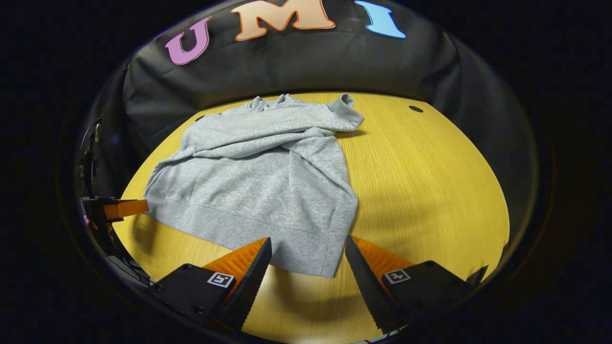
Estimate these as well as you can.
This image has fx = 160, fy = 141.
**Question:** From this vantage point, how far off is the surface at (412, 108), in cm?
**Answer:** Roughly 37.9 centimetres.

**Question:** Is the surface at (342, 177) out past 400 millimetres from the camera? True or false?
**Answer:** false

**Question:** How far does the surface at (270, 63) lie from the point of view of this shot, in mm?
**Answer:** The surface at (270, 63) sits about 412 millimetres away.

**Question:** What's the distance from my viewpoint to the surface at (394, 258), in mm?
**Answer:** Close to 87 millimetres.

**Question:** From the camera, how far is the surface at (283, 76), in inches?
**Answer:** 18.0 inches or so.

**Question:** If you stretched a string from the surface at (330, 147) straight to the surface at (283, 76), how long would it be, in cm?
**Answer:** It comes to 45.4 centimetres.

